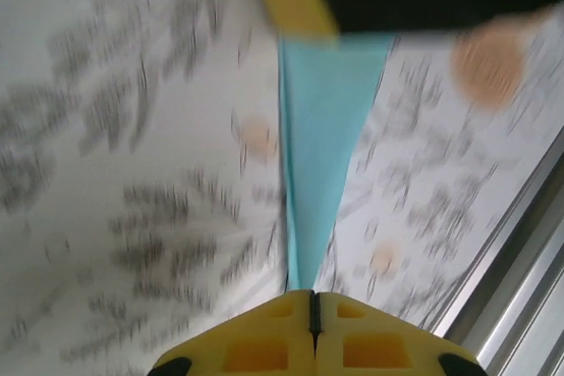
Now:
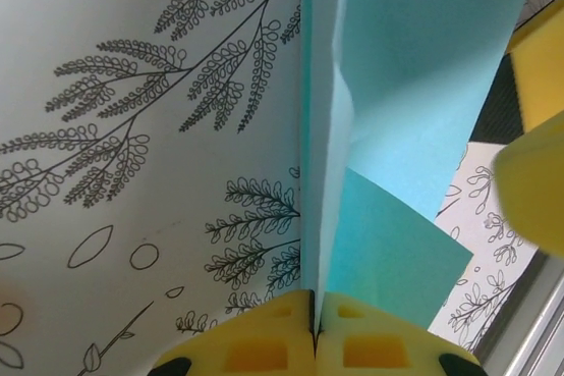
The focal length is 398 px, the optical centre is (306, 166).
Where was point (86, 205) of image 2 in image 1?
[8, 210]
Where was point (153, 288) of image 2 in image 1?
[67, 275]
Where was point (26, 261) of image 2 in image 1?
out of view
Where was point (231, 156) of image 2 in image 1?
[126, 169]
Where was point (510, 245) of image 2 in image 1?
[445, 240]
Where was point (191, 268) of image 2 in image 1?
[99, 259]
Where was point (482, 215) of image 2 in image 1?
[401, 215]
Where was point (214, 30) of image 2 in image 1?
[102, 73]
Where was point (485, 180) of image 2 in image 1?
[400, 178]
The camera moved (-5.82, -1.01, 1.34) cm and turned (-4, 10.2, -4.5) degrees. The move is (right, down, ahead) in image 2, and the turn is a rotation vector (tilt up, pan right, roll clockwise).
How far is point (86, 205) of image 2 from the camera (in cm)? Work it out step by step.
Match in image 1: (8, 210)
Lens distortion: small
With the camera's turn undone = (8, 210) rotated by (4, -10.2, 4.5) degrees = (-122, 157)
Parallax in x = -122 - 86 = -208 px
Pixels from centre = -122 - 306 = -428 px
Depth = (focal length * move right - pixels from centre * move ahead) / parallax = (398 * (-5.82) - (-428) * 1.34) / (-208) = (-2316.36 - (-573.52)) / (-208) = -1742.84 / (-208) = 8.4 cm
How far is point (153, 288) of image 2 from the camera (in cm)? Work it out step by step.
Match in image 1: (67, 275)
Lens distortion: small
With the camera's turn undone = (67, 275) rotated by (4, -10.2, 4.5) degrees = (-45, 234)
Parallax in x = -45 - 153 = -198 px
Pixels from centre = -45 - 306 = -351 px
Depth = (focal length * move right - pixels from centre * move ahead) / parallax = (398 * (-5.82) - (-351) * 1.34) / (-198) = (-2316.36 - (-470.34)) / (-198) = -1846.02 / (-198) = 9.3 cm
